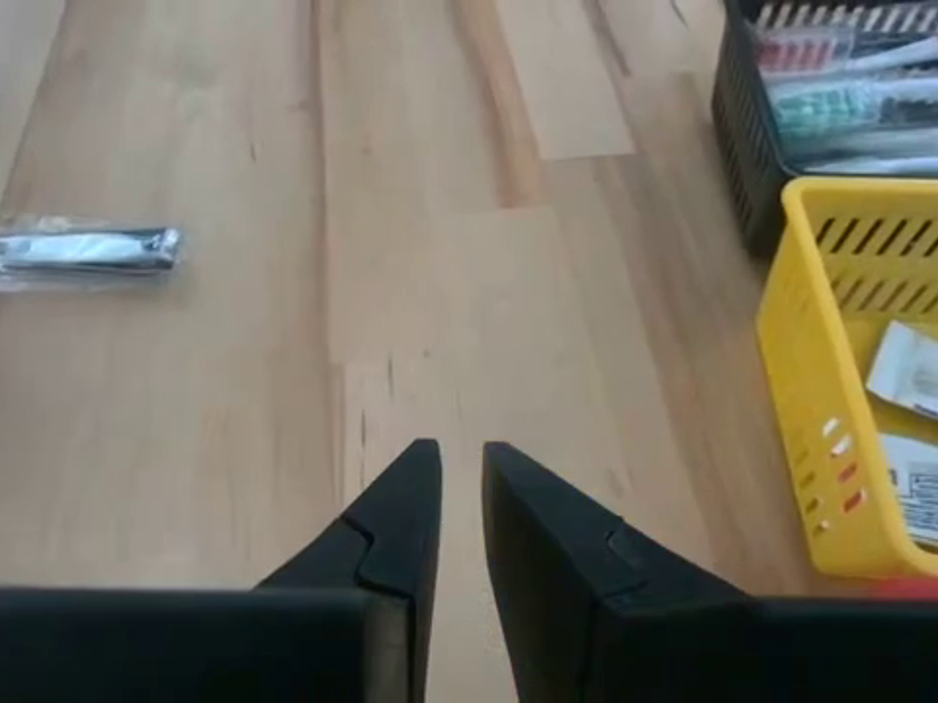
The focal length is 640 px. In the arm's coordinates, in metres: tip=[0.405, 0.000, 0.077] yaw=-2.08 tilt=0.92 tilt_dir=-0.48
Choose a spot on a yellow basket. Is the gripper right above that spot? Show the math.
Yellow basket: at (913, 252)
Spot straight below the gripper: (461, 578)
Error right in the image ~ 0.146 m
Error up in the image ~ 0.092 m
Image right, in the arm's axes = (cos(yaw), sin(yaw)) = (cos(-2.08), sin(-2.08)) = (-0.487, -0.873)
Image up, in the arm's axes = (-sin(yaw), cos(yaw)) = (0.873, -0.487)
Move = error right * image right + error up * image up = 0.146 * (-0.487, -0.873) + 0.092 * (0.873, -0.487) = (0.009, -0.172) m
Goal = tip + move = (0.405, 0.000) + (0.009, -0.172) = (0.414, -0.172) m
Distance to move = sqrt(0.009**2 + (-0.172)**2) = 0.172 m
Lined up (within 0.02 m)? 0.172 >= 0.02, so no
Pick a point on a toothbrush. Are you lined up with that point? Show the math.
Toothbrush: at (831, 106)
Spot straight below the gripper: (461, 578)
Error right in the image ~ 0.139 m
Error up in the image ~ 0.157 m
Image right, in the arm's axes = (cos(yaw), sin(yaw)) = (cos(-2.08), sin(-2.08)) = (-0.487, -0.873)
Image up, in the arm's axes = (-sin(yaw), cos(yaw)) = (0.873, -0.487)
Move = error right * image right + error up * image up = 0.139 * (-0.487, -0.873) + 0.157 * (0.873, -0.487) = (0.069, -0.198) m
Goal = tip + move = (0.405, 0.000) + (0.069, -0.198) = (0.474, -0.198) m
Distance to move = sqrt(0.069**2 + (-0.198)**2) = 0.210 m
Lined up (within 0.02 m)? 0.210 >= 0.02, so no
